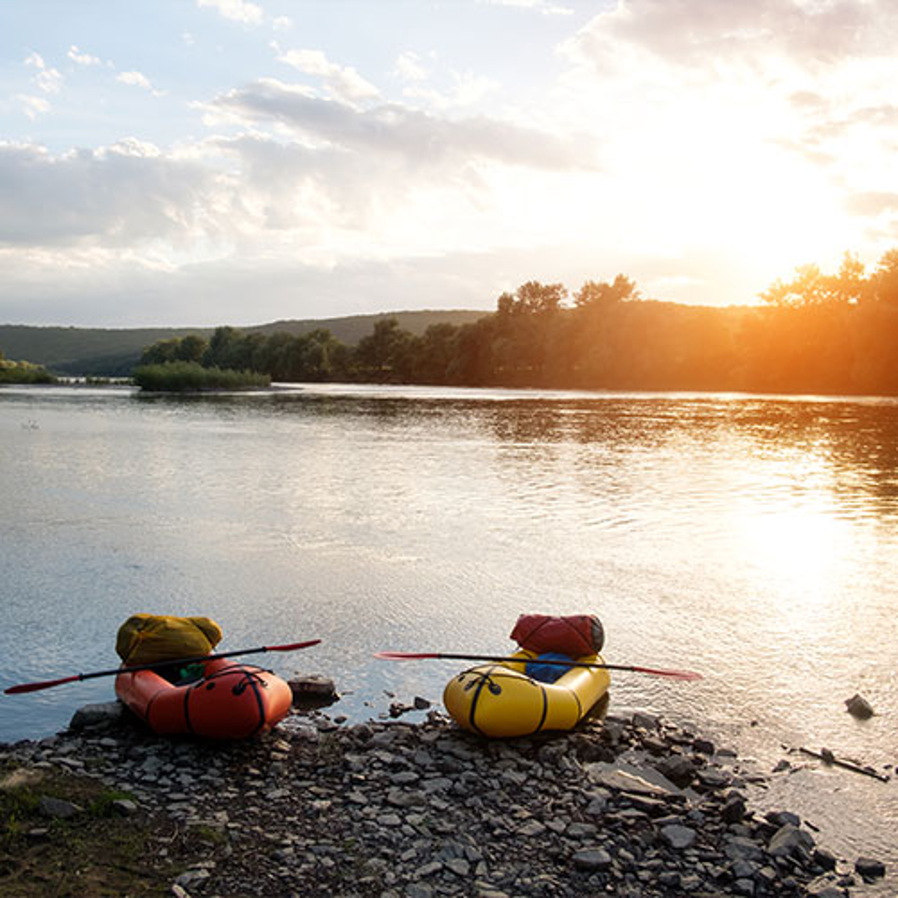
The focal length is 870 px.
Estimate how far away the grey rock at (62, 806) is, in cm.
478.5
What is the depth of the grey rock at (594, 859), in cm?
451.2
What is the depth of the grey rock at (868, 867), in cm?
462.1
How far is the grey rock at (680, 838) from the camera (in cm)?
478.9
